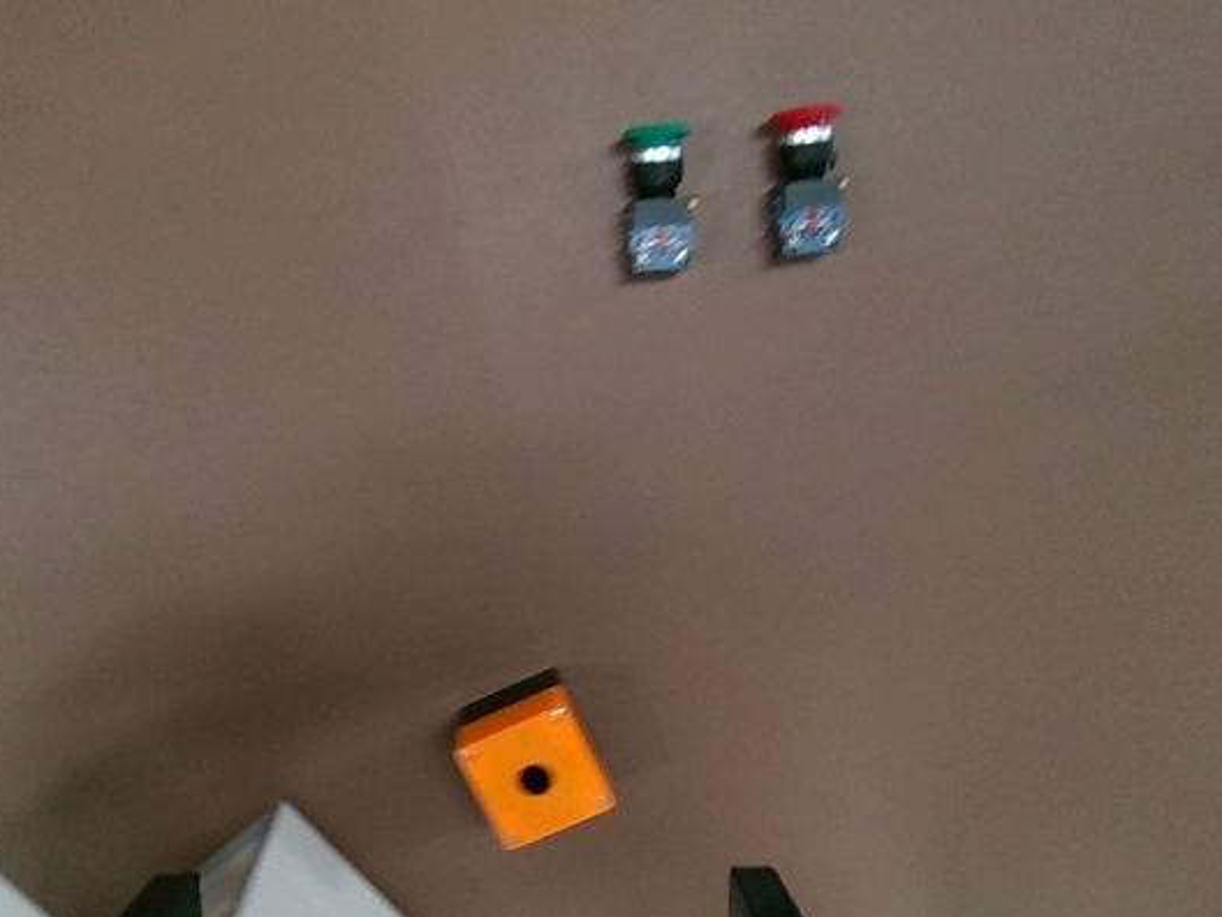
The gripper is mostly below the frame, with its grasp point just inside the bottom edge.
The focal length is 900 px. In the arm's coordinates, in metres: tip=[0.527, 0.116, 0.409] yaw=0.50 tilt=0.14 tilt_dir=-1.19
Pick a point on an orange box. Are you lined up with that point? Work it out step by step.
Orange box: at (524, 751)
Spot straight below the gripper: (512, 486)
Gap right in the picture ≈ 0.006 m
Gap up in the picture ≈ -0.152 m
Picture right, in the arm's axes = (cos(yaw), sin(yaw)) = (cos(0.50), sin(0.50)) = (0.878, 0.479)
Picture up, in the arm's axes = (-sin(yaw), cos(yaw)) = (-0.479, 0.878)
Move = gap right * picture right + gap up * picture up = 0.006 * (0.878, 0.479) + (-0.152) * (-0.479, 0.878) = (0.078, -0.131) m
New position = tip + move = (0.527, 0.116) + (0.078, -0.131) = (0.605, -0.015) m
Length of the move = sqrt(0.078^2 + (-0.131)^2) = 0.152 m
Lined up (within 0.02 m)? 0.152 >= 0.02, so no
